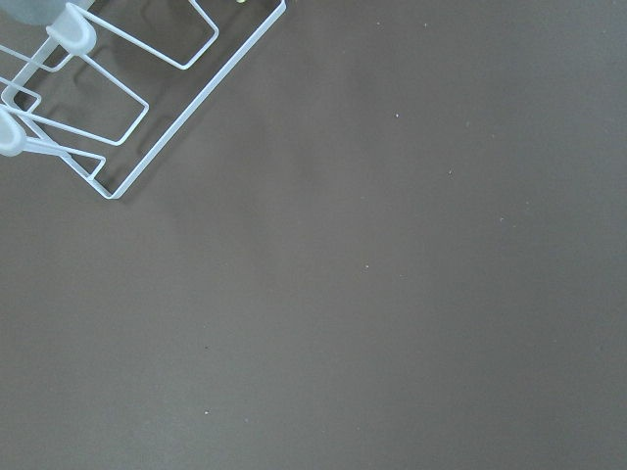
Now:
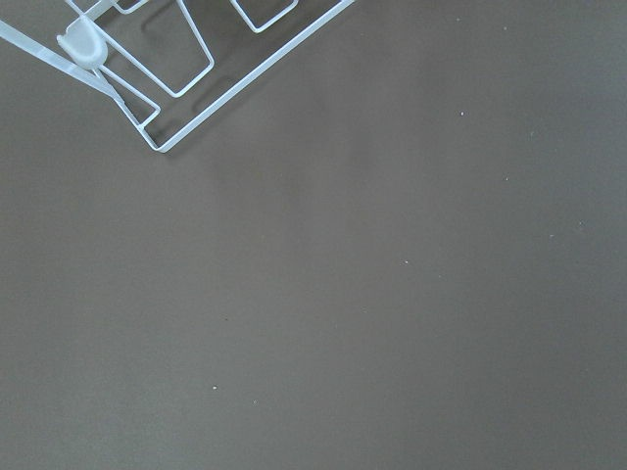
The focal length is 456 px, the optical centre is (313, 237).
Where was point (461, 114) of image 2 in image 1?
[397, 115]
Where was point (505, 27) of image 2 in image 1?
[425, 24]
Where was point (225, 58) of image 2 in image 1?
[159, 99]
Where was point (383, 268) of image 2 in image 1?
[346, 276]
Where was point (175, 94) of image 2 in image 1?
[117, 142]
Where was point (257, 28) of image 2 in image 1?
[183, 66]
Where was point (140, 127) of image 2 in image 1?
[90, 179]
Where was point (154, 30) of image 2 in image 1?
[86, 82]
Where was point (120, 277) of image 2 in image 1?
[98, 324]
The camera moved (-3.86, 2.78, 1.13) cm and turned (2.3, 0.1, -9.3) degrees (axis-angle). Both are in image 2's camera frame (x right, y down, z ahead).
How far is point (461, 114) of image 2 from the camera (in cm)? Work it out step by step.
Same point in image 1: (397, 115)
Lens distortion: small
Corrected for the turn = (397, 115) rotated by (-2.3, -0.1, 9.3) degrees = (412, 149)
Parallax in x = 412 - 461 = -49 px
Pixels from centre = 412 - 313 = 99 px
Depth = (focal length * move right - pixels from centre * move ahead) / parallax = (456 * (-3.86) - 99 * 1.13) / (-49) = (-1760.16 - 111.87) / (-49) = -1872.03 / (-49) = 38.2 cm
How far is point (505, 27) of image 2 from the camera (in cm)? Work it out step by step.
Same point in image 1: (425, 24)
Lens distortion: small
Corrected for the turn = (425, 24) rotated by (-2.3, -0.1, 9.3) degrees = (453, 66)
Parallax in x = 453 - 505 = -52 px
Pixels from centre = 453 - 313 = 140 px
Depth = (focal length * move right - pixels from centre * move ahead) / parallax = (456 * (-3.86) - 140 * 1.13) / (-52) = (-1760.16 - 158.2) / (-52) = -1918.36 / (-52) = 36.9 cm
